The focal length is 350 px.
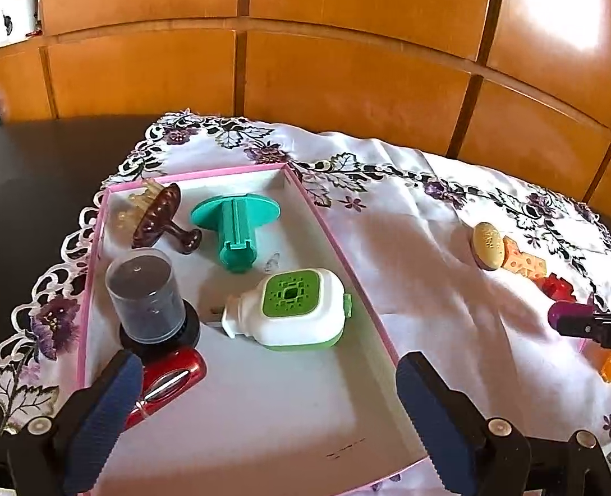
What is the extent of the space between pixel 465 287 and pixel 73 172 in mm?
478

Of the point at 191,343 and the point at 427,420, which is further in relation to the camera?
the point at 191,343

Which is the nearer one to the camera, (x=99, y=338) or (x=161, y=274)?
(x=161, y=274)

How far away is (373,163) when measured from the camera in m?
0.453

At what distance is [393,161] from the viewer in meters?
0.472

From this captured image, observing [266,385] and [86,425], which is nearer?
[86,425]

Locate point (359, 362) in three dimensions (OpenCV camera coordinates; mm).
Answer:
(39, 79, 229)

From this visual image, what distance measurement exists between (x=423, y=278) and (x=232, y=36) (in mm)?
443

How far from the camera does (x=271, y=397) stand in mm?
203

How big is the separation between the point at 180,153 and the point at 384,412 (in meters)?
0.375

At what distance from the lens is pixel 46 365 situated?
18.6 centimetres

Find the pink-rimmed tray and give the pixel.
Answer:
[355,292]

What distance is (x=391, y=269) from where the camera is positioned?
308 mm

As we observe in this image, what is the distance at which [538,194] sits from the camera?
1.650ft

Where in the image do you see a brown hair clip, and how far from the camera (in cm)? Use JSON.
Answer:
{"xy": [159, 219], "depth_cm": 24.9}

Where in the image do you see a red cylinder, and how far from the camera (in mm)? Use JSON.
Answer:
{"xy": [168, 384], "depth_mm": 178}

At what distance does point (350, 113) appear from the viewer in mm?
540

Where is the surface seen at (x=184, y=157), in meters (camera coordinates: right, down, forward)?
(-0.149, -0.114, 0.402)

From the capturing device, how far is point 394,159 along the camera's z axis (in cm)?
47.8

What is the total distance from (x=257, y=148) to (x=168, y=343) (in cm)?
30.6
